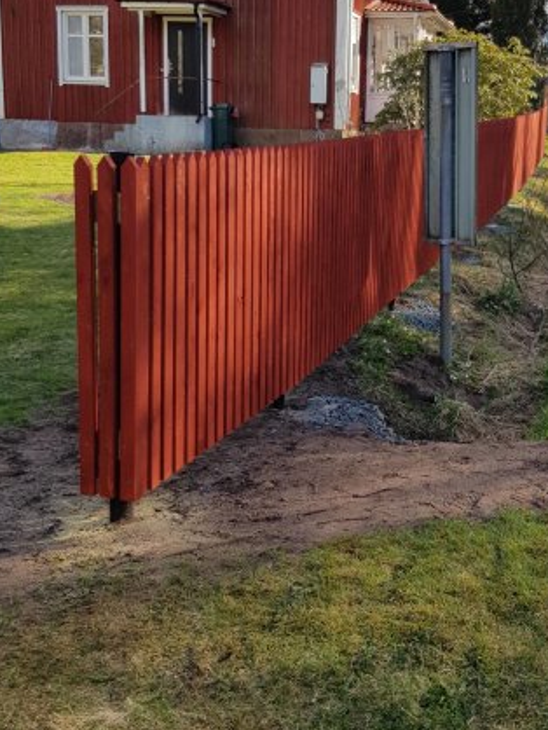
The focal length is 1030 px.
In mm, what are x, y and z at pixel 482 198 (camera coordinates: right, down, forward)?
(2782, -2223, 13555)

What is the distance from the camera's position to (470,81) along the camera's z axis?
7.46m

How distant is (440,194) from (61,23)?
62.7ft

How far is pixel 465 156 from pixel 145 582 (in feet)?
15.8

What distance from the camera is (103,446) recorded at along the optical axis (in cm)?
411

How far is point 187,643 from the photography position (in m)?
3.49

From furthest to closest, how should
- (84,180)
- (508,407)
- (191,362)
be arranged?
1. (508,407)
2. (191,362)
3. (84,180)

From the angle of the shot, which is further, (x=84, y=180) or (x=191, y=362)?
(x=191, y=362)

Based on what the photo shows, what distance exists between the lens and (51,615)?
3.67m

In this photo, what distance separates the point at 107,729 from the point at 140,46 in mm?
22372

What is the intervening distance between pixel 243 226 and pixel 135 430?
138 cm

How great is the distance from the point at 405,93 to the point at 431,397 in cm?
1050

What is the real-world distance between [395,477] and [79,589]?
1746 mm

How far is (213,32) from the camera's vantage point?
76.9 feet

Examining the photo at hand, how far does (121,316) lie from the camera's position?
3.93 metres

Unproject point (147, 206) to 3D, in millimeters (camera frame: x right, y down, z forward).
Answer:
(-487, -610, 3986)

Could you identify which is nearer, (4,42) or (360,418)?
(360,418)

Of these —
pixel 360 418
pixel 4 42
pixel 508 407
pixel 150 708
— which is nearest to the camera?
pixel 150 708

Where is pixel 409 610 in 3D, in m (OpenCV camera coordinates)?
(0.48, 0.87, 3.67)

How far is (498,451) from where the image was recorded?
18.0ft

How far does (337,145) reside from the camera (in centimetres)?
673

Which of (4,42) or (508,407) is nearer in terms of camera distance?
(508,407)

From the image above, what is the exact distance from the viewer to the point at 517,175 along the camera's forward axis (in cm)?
1783
